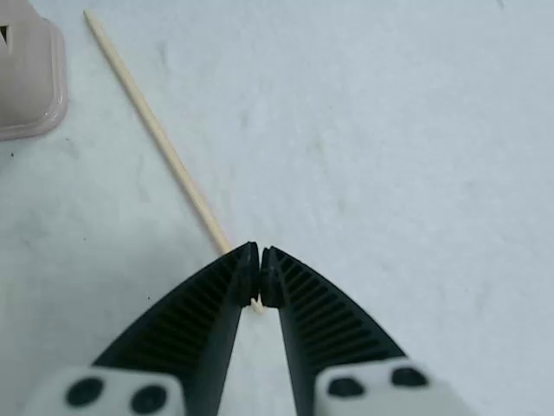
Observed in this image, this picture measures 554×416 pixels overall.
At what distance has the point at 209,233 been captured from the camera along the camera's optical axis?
0.633ft

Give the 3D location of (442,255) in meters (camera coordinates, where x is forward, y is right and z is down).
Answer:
(0.191, 0.083, 0.026)

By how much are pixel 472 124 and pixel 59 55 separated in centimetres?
22.0

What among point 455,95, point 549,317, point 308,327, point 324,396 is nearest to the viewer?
point 324,396

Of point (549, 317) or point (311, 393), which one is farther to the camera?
point (549, 317)

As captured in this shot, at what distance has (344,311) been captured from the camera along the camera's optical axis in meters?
0.10

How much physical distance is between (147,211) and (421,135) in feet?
0.48

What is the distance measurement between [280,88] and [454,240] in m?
0.12

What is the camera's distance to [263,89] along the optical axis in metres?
0.21

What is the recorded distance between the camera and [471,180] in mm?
200

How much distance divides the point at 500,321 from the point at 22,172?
24.3cm

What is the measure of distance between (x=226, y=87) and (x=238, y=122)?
0.072 ft

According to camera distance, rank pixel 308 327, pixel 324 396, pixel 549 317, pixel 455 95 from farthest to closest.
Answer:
pixel 455 95 > pixel 549 317 > pixel 308 327 > pixel 324 396

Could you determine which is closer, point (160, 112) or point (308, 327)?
point (308, 327)

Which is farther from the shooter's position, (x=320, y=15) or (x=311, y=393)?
(x=320, y=15)

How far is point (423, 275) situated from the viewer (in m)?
0.19

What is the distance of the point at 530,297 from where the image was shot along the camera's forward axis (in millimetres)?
186

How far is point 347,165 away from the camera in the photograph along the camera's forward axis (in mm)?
202

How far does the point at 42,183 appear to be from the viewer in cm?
19.9

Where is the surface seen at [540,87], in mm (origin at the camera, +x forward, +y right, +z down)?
(214, 146, -63)

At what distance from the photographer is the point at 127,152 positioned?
203 millimetres

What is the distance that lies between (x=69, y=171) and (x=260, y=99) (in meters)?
0.10

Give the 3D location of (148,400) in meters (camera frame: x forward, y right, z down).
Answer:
(0.071, -0.022, 0.036)
